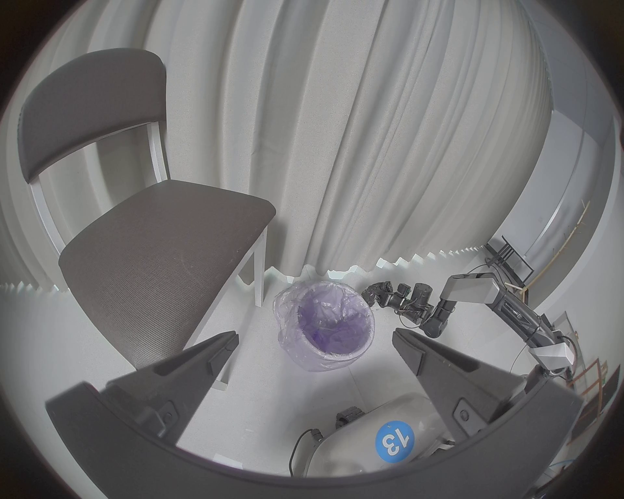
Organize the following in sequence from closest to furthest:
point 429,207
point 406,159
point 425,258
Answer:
point 406,159, point 429,207, point 425,258

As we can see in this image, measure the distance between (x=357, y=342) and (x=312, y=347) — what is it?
0.127 meters

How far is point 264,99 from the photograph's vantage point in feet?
0.924

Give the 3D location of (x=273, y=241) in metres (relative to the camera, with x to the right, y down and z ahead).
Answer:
(-0.151, -0.036, 0.672)

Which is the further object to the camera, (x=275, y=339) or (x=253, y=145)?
(x=275, y=339)

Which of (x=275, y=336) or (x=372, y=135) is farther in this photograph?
(x=275, y=336)

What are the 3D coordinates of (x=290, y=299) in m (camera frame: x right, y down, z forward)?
(-0.055, 0.134, 0.450)

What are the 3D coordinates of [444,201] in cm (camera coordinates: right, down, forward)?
(76.5, -28.4, 78.9)

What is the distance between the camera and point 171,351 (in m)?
0.127

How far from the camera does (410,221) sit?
2.753ft

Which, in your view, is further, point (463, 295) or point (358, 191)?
point (358, 191)

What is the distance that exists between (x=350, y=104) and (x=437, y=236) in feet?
3.636

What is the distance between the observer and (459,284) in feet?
1.160

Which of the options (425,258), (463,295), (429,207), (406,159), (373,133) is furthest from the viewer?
(425,258)

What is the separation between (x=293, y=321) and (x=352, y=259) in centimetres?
51.7

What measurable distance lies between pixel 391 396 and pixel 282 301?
551 mm

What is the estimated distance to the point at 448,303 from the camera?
38.8 centimetres

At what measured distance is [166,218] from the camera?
254 mm

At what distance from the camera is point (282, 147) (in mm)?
427

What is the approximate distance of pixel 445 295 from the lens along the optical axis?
38.9 centimetres

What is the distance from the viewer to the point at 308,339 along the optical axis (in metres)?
0.369

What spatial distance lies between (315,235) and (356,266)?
0.388 metres

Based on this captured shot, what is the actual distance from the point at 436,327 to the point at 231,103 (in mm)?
835
